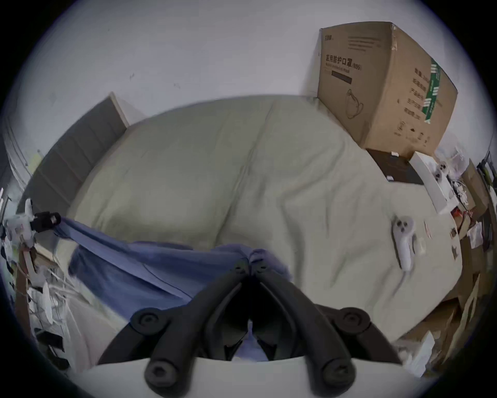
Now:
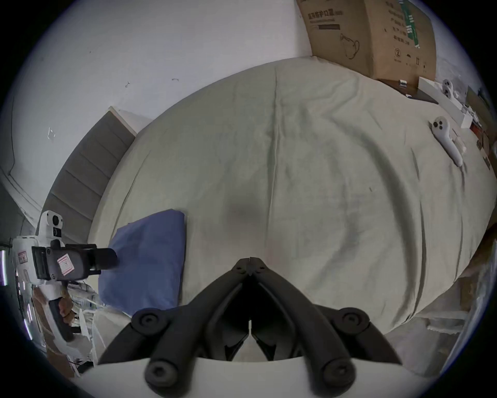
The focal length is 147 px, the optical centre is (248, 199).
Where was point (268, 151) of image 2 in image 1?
[217, 227]
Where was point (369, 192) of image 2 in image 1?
hidden
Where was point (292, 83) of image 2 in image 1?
[274, 140]
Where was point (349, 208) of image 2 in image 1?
hidden
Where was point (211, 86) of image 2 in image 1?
[207, 105]
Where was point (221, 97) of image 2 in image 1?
[208, 129]
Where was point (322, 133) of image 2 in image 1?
[266, 222]
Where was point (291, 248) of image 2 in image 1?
hidden
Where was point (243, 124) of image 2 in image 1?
[210, 183]
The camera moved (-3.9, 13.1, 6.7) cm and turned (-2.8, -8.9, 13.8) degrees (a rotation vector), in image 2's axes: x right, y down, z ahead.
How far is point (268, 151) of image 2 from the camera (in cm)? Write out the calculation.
Same point in image 1: (217, 227)
Lens distortion: small
Without the rotation = (217, 227) rotated by (2.8, 8.9, -13.8) degrees = (247, 223)
Shift in y = 223 - 151 = 72 px
Pixels from centre = 223 - 199 = 24 px
Depth = (focal length * move down - pixels from centre * move ahead) / shift = (147 * 13.1 - 24 * 6.7) / 72 = (1925.7 - 160.8) / 72 = 1764.9 / 72 = 24.5 cm
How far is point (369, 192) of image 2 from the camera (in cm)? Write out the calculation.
Same point in image 1: hidden, so can't triangulate
Depth: about 14.6 cm
